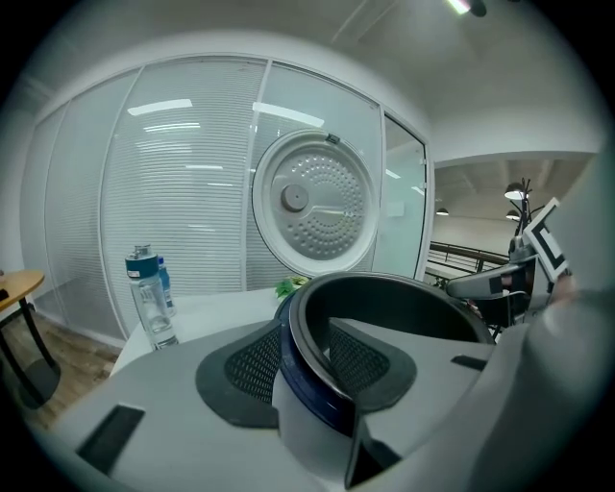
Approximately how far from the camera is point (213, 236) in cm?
77.0

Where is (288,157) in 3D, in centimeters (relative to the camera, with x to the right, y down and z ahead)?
(-2.7, -14.4, 20.7)

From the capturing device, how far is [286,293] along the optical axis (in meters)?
0.521

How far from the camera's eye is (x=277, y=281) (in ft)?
3.165

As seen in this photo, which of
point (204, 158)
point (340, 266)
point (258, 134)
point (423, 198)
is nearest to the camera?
point (340, 266)

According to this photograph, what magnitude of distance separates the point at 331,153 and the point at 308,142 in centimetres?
5.1

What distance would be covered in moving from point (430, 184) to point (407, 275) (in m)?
1.231

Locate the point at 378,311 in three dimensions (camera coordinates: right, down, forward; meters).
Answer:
(0.108, 0.095, 0.193)

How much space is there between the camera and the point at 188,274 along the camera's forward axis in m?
0.745

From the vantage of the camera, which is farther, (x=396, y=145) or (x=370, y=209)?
(x=396, y=145)

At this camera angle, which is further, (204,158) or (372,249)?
(372,249)

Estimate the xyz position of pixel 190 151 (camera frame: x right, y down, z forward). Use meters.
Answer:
(-0.674, -0.569, 0.627)

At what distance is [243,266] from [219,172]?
23.07 inches

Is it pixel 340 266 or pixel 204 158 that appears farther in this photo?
pixel 204 158

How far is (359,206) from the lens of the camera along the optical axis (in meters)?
0.292

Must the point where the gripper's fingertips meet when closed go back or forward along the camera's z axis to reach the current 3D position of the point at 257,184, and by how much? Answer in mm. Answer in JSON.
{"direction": "forward", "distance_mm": 73}

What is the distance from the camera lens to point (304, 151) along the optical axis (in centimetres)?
21.9

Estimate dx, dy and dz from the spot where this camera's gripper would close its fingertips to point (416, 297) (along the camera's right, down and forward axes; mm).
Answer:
(153, 18, 66)

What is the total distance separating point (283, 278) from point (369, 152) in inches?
48.88

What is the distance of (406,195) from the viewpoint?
1.428m

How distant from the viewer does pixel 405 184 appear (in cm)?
138.4

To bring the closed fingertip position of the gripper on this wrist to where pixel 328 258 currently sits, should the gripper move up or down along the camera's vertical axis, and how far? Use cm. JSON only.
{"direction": "up", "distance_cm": 3.5}

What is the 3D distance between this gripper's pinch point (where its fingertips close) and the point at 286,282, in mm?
480

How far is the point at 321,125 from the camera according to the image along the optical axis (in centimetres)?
87.5

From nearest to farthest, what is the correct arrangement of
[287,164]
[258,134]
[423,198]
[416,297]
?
[416,297]
[287,164]
[258,134]
[423,198]

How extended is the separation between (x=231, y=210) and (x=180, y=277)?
0.525 metres

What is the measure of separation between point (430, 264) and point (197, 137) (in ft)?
9.838
